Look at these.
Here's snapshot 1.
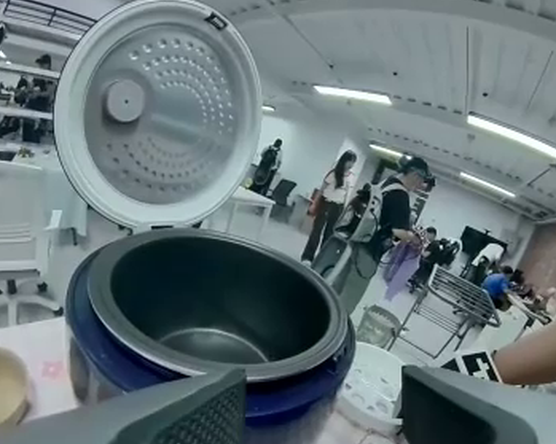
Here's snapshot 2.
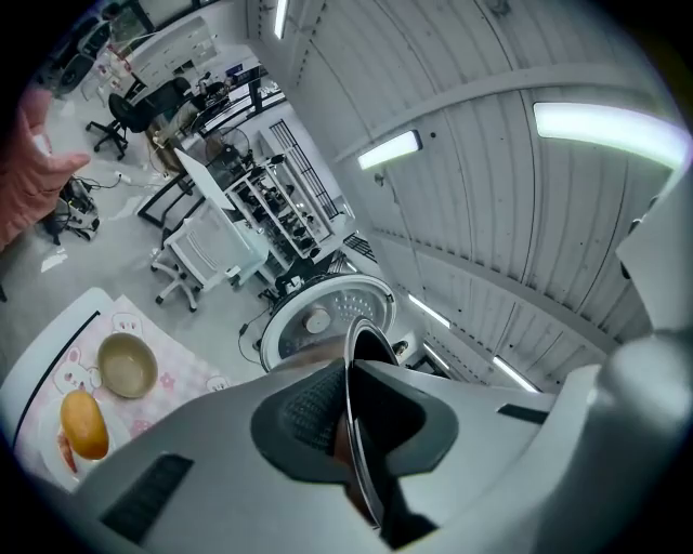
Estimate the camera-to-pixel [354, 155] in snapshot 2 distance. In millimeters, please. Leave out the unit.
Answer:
2583
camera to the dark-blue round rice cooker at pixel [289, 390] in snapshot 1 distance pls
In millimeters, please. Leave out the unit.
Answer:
133
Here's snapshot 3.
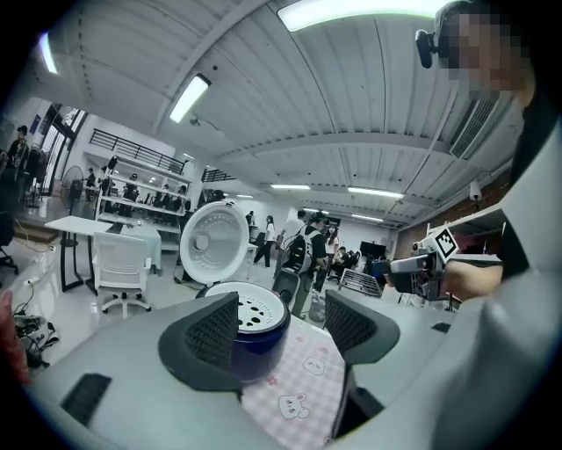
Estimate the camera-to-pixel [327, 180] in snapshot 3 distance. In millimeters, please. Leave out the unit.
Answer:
3493
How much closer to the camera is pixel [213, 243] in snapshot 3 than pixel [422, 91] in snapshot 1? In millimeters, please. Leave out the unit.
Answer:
2392
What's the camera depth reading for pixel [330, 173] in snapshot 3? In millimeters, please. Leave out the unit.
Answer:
3067
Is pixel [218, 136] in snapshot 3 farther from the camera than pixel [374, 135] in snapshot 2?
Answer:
yes
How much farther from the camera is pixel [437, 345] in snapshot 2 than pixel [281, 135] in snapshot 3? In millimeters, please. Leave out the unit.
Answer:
1957
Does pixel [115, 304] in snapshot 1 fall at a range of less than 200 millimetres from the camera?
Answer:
yes
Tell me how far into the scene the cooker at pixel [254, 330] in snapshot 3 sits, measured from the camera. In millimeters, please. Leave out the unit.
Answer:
243
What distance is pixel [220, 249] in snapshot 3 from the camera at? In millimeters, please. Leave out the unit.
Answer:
428
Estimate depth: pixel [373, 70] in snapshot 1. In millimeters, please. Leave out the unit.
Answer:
2904
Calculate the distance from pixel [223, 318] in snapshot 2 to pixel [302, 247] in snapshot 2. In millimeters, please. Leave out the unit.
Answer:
2075
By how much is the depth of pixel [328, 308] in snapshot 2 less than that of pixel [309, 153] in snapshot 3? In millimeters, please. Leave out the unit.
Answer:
2237
